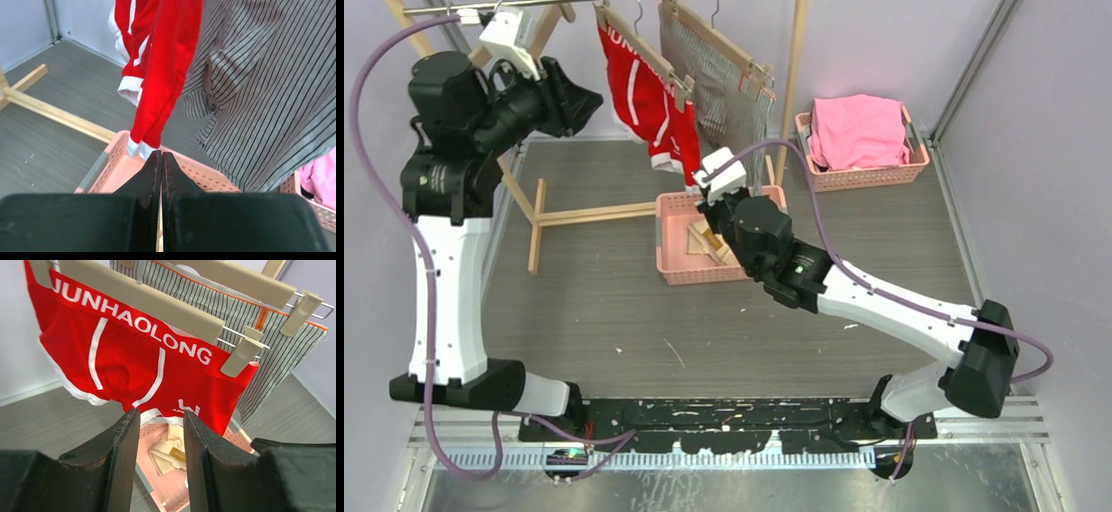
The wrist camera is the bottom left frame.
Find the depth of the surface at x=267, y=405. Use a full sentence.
The camera is separated from the surface at x=267, y=405 by 0.79 m.
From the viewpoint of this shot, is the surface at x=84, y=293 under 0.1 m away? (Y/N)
N
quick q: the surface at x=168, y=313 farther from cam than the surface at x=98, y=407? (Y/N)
N
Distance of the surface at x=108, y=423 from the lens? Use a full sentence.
The camera sees the surface at x=108, y=423 at a depth of 0.65 m.
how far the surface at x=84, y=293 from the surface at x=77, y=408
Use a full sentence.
The Euclidean distance from the surface at x=84, y=293 to the surface at x=77, y=408 measures 0.47 m.
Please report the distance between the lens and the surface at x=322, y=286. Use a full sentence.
From where the picture was taken, the surface at x=322, y=286 is about 0.75 m away.
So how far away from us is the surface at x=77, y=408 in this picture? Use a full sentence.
From where the picture was taken, the surface at x=77, y=408 is about 0.66 m away.
